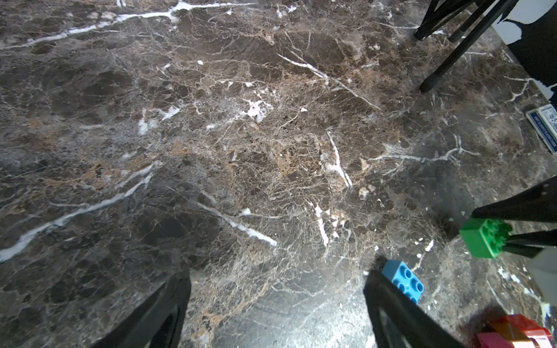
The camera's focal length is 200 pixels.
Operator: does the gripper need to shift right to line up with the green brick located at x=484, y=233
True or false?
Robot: true
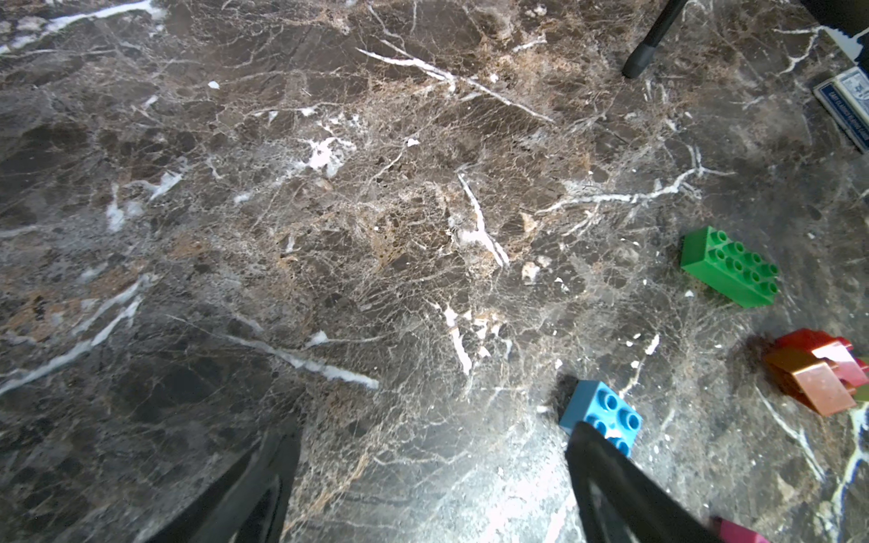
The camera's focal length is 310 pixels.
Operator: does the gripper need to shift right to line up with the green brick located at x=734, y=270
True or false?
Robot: true
